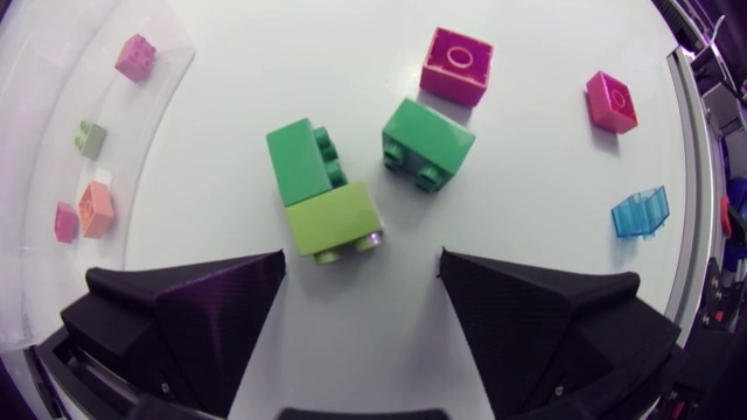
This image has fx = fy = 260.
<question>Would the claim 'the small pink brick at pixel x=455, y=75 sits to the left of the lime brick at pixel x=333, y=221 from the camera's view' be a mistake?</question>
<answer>Yes</answer>
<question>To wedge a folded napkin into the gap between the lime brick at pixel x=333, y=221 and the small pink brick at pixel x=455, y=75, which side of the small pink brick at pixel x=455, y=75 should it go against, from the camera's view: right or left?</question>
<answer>Left</answer>
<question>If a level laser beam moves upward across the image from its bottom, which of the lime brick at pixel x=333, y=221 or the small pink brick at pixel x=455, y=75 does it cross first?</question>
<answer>The lime brick</answer>
